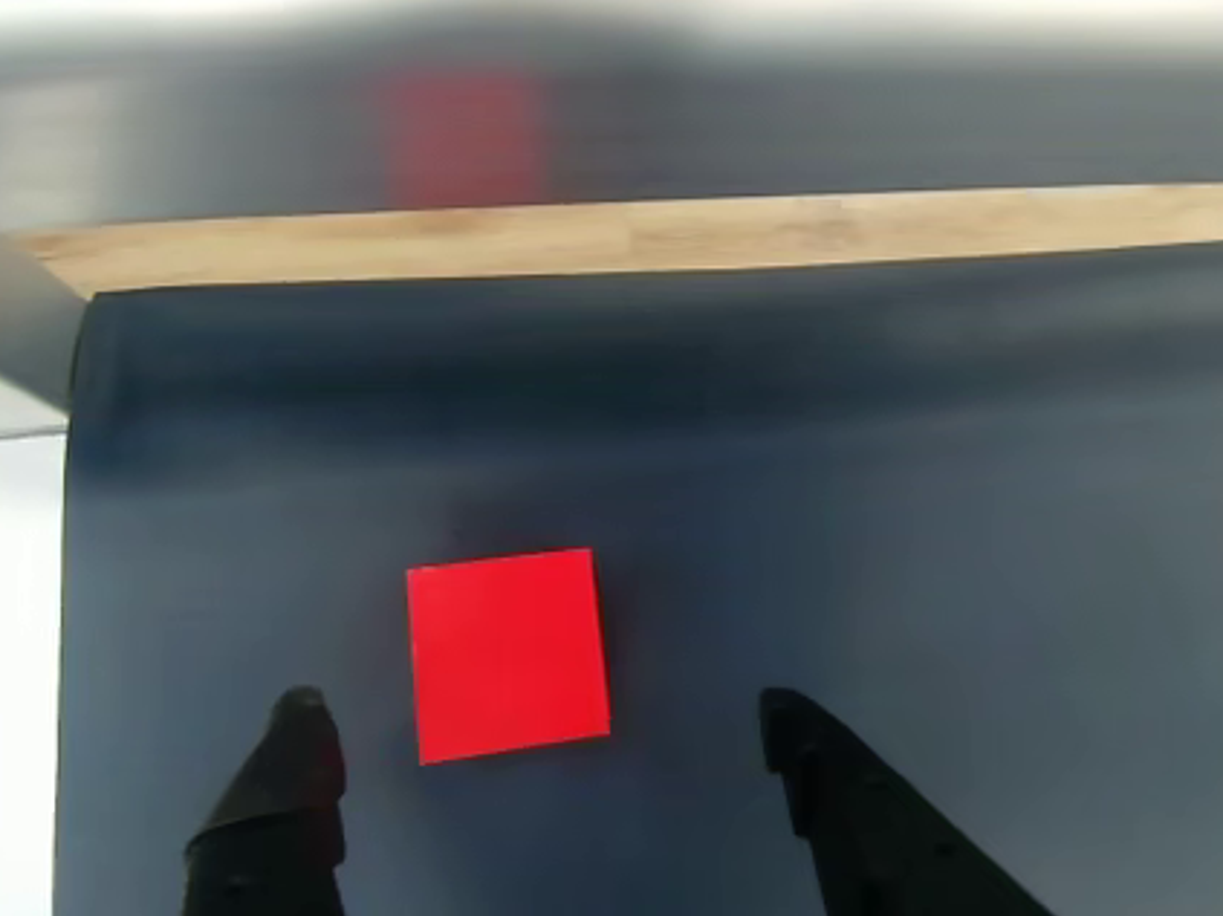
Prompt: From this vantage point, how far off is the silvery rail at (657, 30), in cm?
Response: 7.4 cm

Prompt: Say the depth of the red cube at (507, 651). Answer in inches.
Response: 4.4 in

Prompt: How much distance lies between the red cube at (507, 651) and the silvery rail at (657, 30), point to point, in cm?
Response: 8.6 cm

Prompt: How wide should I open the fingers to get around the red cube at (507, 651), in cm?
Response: 3.0 cm

